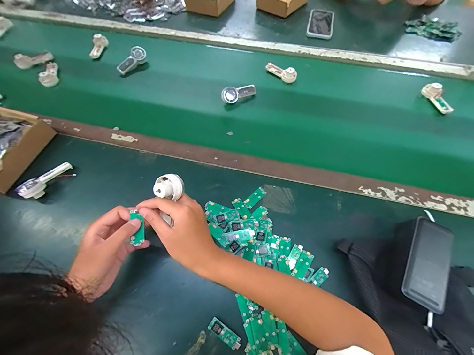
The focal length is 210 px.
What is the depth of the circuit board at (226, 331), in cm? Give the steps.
Endpoints: (210, 321), (240, 346)
Actual size ≈ 5.8 cm
Size in the image = √((240 − 210)² + (346 − 321)²) = 39 px
Depth = focal length × actual size ÷ size in the image = 210 × 5.8 ÷ 39 = 31.2 cm
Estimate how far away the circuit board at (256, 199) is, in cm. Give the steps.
Endpoints: (245, 206), (263, 189)
Actual size ≈ 4.9 cm
Size in the image = √((263 − 245)² + (206 − 189)²) = 25 px
Depth = focal length × actual size ÷ size in the image = 210 × 4.9 ÷ 25 = 41.2 cm
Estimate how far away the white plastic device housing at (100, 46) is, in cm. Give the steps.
Endpoints: (99, 33), (94, 59)
Actual size ≈ 8.3 cm
Size in the image = √((99 − 94)² + (59 − 33)²) = 26 px
Depth = focal length × actual size ÷ size in the image = 210 × 8.3 ÷ 26 = 67.0 cm
